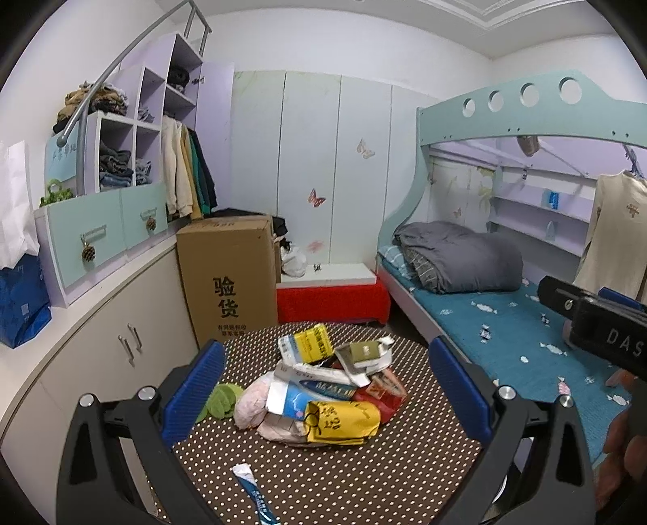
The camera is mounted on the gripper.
Of pixel (x=295, y=347) and pixel (x=442, y=164), the one farther from the camera is pixel (x=442, y=164).
From the lens, pixel (x=250, y=401) is about 30.3 cm away.
The distance from the camera to pixel (x=114, y=226) is 64.4 cm.
In this image, the depth of pixel (x=150, y=337) is roughly 74.9 cm.
From the viewpoint of this photo, pixel (x=370, y=386) is 34.0 cm away.
The vector from pixel (x=150, y=337) to pixel (x=370, y=386) has a length of 84.6 cm.
